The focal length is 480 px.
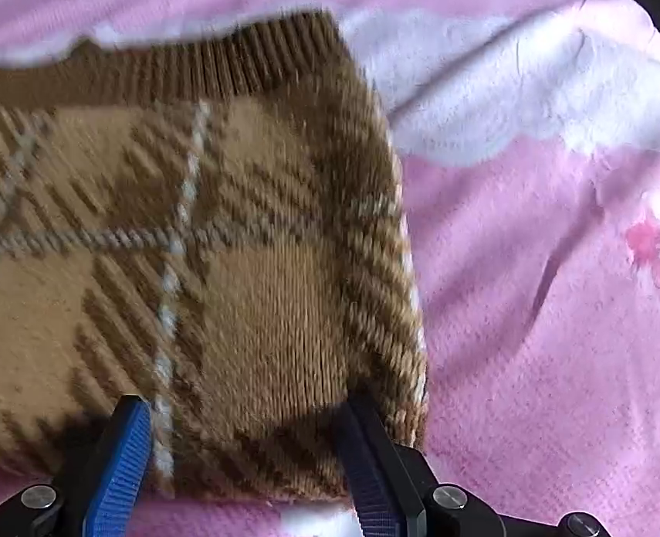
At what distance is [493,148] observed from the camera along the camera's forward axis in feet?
0.71

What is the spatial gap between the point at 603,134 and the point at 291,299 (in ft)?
0.70

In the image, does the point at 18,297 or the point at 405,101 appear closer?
the point at 18,297

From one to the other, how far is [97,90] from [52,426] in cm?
17.2

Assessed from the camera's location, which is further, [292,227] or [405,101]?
[405,101]

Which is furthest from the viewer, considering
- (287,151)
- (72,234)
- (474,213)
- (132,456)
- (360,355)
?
(474,213)

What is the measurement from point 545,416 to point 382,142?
113mm

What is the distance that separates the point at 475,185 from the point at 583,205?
0.06 meters

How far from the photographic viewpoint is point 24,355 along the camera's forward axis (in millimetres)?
121

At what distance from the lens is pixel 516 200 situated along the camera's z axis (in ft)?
0.67

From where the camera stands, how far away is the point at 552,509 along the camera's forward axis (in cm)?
13.2

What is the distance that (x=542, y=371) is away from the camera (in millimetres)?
160

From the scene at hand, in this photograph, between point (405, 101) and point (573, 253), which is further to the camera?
point (405, 101)

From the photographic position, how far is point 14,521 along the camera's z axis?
5.8 cm

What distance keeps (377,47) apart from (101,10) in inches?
7.34

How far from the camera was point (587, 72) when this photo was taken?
0.848 feet

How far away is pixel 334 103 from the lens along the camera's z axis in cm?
18.6

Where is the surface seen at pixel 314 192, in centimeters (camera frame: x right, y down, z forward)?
(-0.5, -2.6, 16.1)

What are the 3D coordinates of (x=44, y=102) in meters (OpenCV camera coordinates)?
(-0.139, -0.085, 0.196)

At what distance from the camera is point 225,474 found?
0.390ft

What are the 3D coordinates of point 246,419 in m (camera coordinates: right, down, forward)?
(-0.022, 0.041, 0.122)

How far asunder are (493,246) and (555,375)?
5.9cm

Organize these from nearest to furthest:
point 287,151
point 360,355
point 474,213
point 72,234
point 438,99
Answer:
point 360,355
point 72,234
point 287,151
point 474,213
point 438,99
